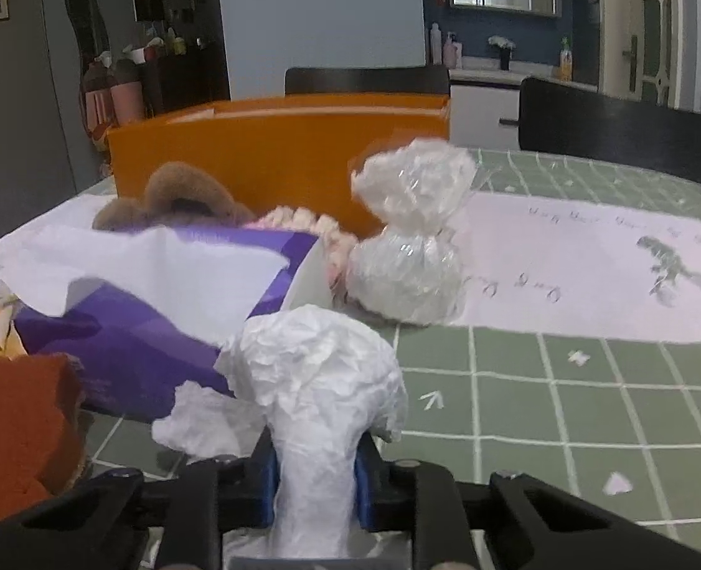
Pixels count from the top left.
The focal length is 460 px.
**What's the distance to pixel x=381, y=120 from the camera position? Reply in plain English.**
It's roughly 31 cm from the lens.

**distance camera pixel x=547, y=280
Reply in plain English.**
It's roughly 35 cm from the lens.

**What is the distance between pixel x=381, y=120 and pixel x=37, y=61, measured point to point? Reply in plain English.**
~279 cm

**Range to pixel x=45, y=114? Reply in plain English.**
About 219 cm.

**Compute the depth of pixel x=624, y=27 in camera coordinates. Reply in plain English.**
The depth is 150 cm.

